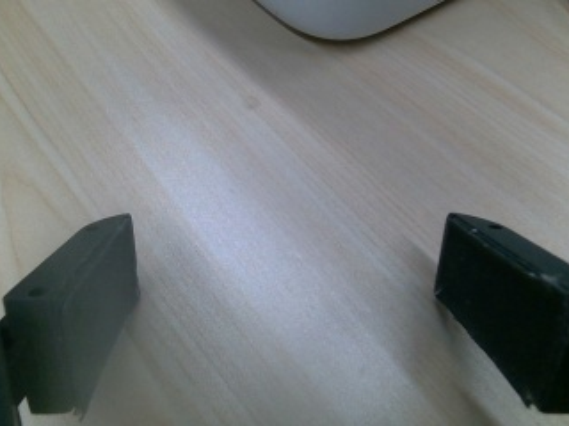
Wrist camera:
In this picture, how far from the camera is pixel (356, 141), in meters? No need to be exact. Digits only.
0.13
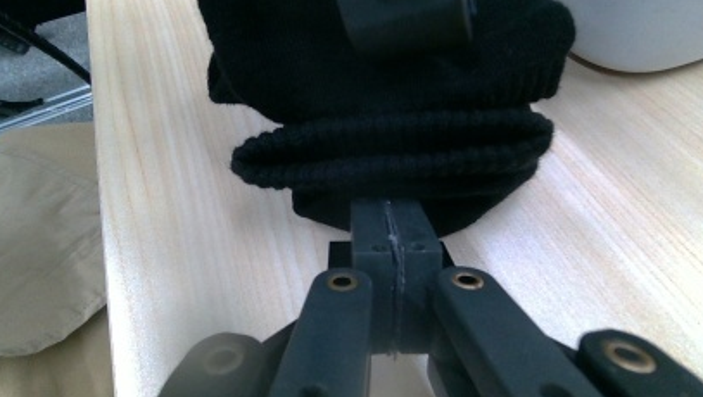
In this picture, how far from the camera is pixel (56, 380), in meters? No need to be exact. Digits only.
0.19
